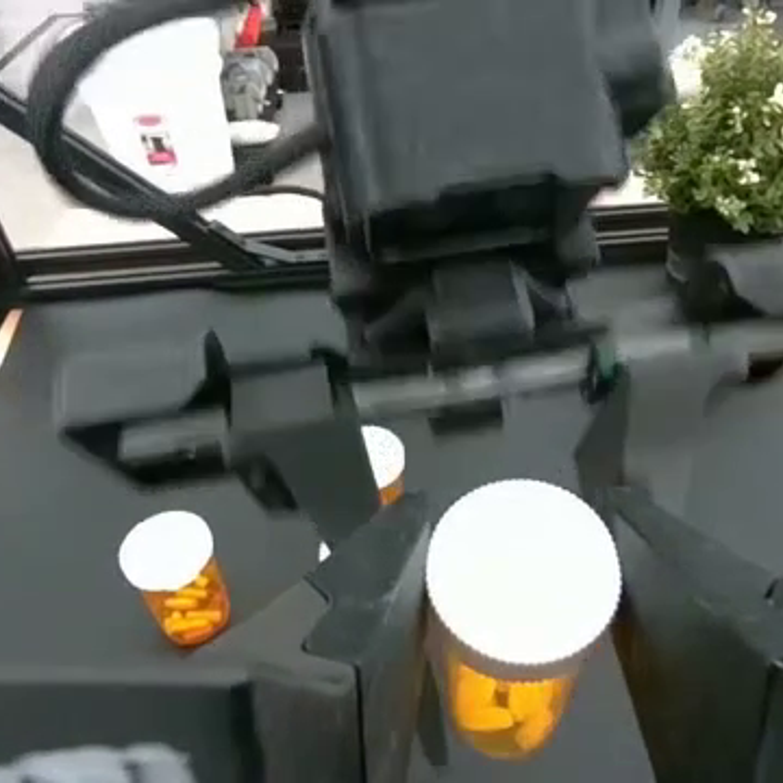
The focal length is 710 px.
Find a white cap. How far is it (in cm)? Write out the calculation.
Location: (523, 575)
Opposite edges: (524, 481), (524, 679)
Span in pixels = 679 - 481 = 198 px
True span ≈ 2.6 cm
Distance = focal length · true span / span in pixels = 710 · 2.6 / 198 = 9.3 cm
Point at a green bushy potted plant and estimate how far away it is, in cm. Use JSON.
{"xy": [751, 151], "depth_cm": 49.5}
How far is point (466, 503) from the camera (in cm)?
9.8
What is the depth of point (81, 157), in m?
0.553
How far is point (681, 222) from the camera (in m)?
0.597
